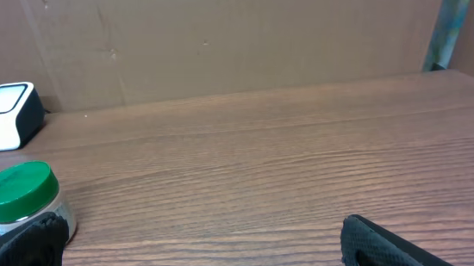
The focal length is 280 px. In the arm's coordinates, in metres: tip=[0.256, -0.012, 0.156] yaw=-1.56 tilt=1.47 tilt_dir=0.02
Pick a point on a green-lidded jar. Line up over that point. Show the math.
Green-lidded jar: pixel (20, 194)
Going straight down, the gripper lands: below the image
Gap right in the image ≈ -0.186 m
Gap up in the image ≈ 0.126 m
Image right, in the arm's axes = (cos(yaw), sin(yaw)) = (cos(-1.56), sin(-1.56)) = (0.011, -1.000)
Image up, in the arm's axes = (-sin(yaw), cos(yaw)) = (1.000, 0.011)
Move = gap right × image right + gap up × image up = -0.186 × (0.011, -1.000) + 0.126 × (1.000, 0.011) = (0.124, 0.187) m
New position = tip + move = (0.256, -0.012) + (0.124, 0.187) = (0.380, 0.175) m
Length of the move = √(0.124² + 0.187²) = 0.224 m
Already lined up (within 0.02 m)? 0.224 ≥ 0.02, so no
